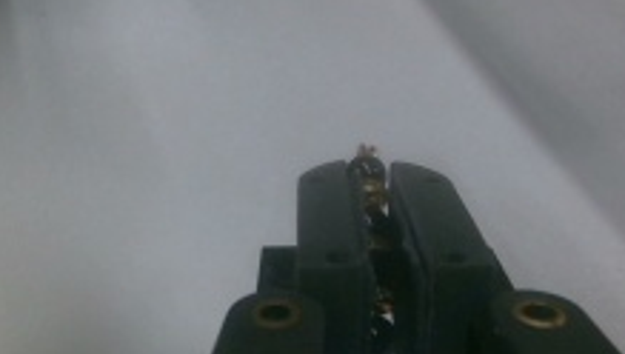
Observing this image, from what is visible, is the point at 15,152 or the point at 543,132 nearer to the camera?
the point at 543,132

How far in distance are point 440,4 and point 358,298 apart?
144mm

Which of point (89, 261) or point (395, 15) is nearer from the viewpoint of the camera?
point (89, 261)

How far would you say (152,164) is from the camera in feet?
0.572

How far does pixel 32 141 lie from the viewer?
0.188 metres

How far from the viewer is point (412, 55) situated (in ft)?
0.603

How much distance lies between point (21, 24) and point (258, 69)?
9.8 centimetres

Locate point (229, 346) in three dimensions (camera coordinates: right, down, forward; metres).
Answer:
(-0.008, 0.017, 0.063)

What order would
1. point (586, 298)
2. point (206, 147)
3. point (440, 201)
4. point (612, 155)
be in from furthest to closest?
point (206, 147)
point (612, 155)
point (586, 298)
point (440, 201)

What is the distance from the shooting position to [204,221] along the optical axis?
16.0cm

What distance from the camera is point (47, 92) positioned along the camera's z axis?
200 mm

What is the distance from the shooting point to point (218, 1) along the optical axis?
0.703ft

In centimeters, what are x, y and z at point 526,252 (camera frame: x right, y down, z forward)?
(4.8, 1.7, 14.0)

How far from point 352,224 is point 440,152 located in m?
0.082

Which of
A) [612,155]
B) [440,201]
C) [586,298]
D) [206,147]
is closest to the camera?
[440,201]

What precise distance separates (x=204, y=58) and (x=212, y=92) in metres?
0.017

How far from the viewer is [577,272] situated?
0.135m

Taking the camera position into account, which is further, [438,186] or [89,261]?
[89,261]

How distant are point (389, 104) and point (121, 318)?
0.090 metres

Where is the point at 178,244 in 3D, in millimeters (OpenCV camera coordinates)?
(-34, 17, 157)

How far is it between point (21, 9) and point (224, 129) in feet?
0.359

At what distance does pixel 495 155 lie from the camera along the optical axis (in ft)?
0.517

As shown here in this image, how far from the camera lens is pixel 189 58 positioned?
0.199m
